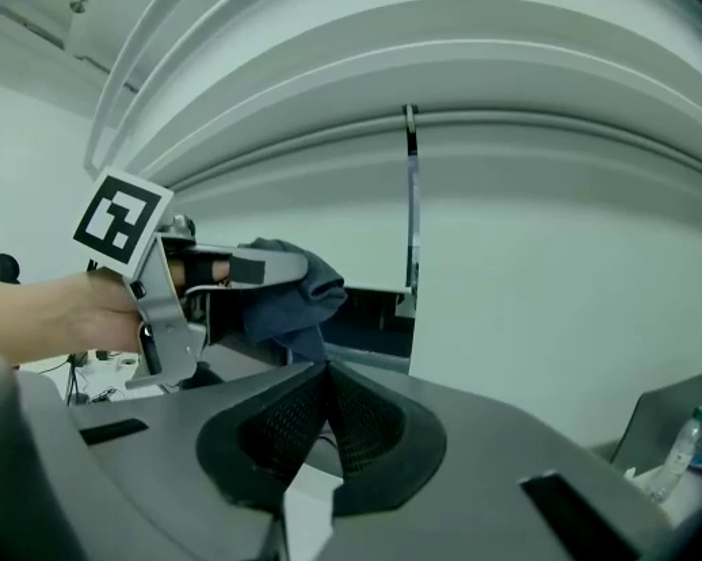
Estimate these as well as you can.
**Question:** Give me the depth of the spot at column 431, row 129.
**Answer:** 0.575 m

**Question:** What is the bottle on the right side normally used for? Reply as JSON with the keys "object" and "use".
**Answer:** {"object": "bottle", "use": "holding a drink such as water"}

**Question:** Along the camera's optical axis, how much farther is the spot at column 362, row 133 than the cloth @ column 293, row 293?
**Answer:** 0.468 m

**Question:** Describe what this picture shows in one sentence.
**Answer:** A fisheye view from a gripper shows a person's hand in another metal gripper device with a black-and-white square marker, holding a dark blue cloth in front of a pale wall or panel.

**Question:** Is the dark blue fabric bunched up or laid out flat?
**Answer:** The dark blue fabric is bunched up.

